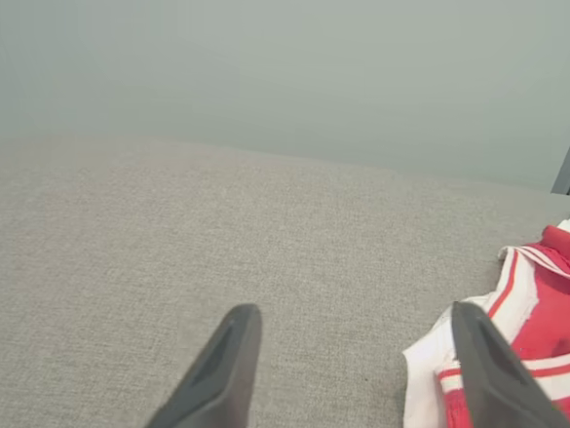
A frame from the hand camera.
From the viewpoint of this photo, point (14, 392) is 204 mm away.
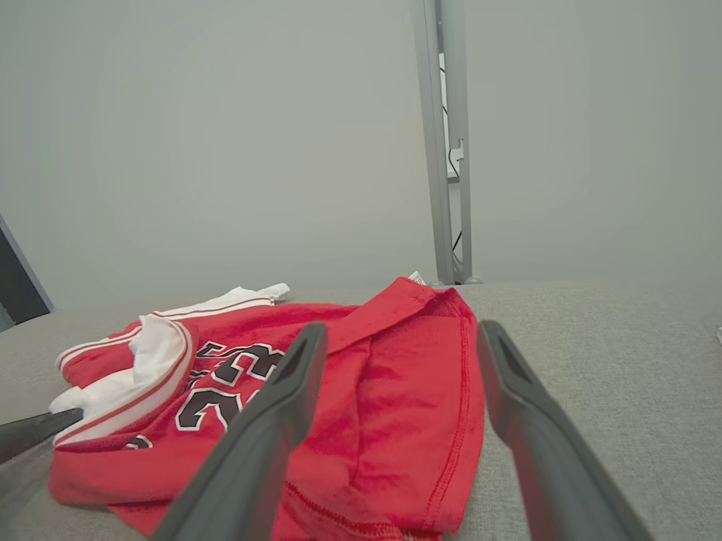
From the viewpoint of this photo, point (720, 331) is 259 mm away.
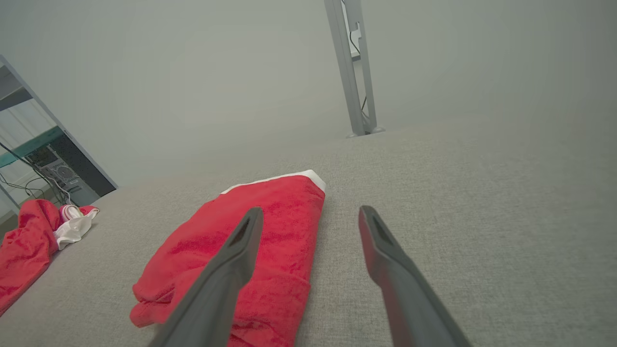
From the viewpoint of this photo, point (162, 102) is 702 mm away.
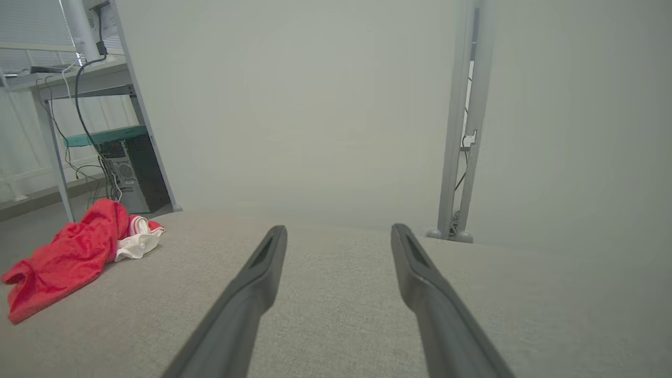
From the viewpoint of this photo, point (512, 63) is 507 mm away.
